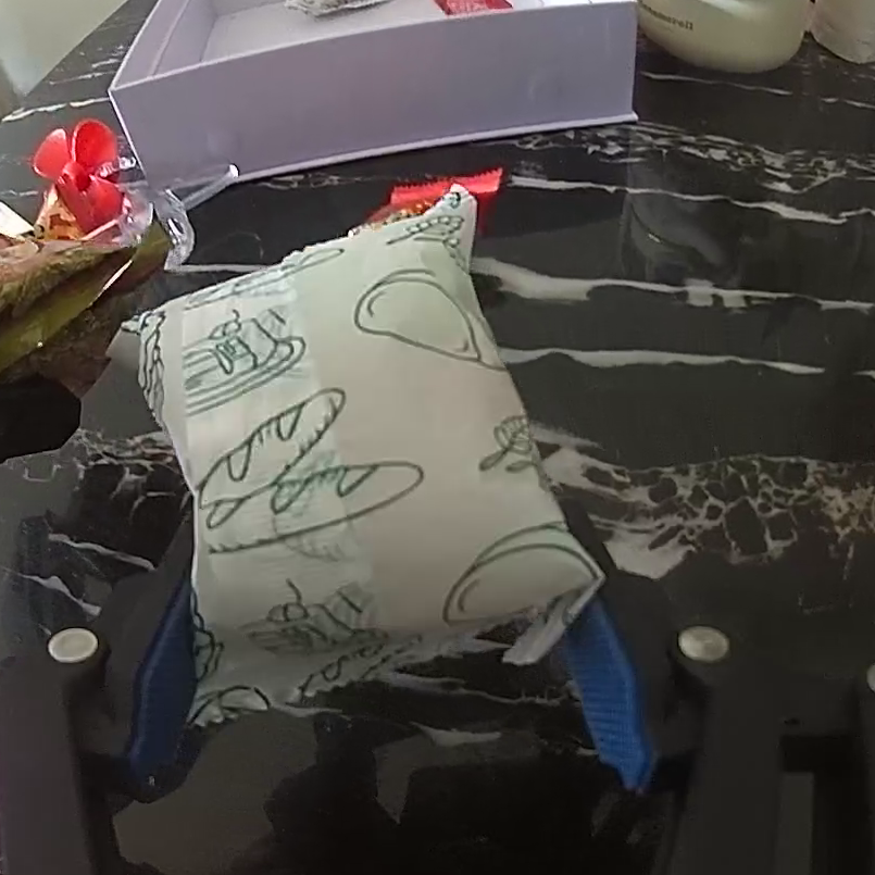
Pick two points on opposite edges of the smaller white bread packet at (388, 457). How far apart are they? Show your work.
Real span ~ 5.1 cm
Endpoints: (194, 523), (525, 411)
Span in pixels = sqrt((525 - 194)**2 + (523 - 411)**2) = 349 px
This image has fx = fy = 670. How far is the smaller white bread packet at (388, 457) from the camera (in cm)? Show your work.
Depth = focal length * real span / span in pixels = 670 * 5.1 / 349 = 9.8 cm
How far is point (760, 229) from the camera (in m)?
0.22
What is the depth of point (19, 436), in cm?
14.4
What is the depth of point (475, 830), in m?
0.12
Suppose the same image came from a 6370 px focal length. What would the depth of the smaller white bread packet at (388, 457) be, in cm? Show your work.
Depth = focal length * real span / span in pixels = 6370 * 5.1 / 349 = 93.1 cm
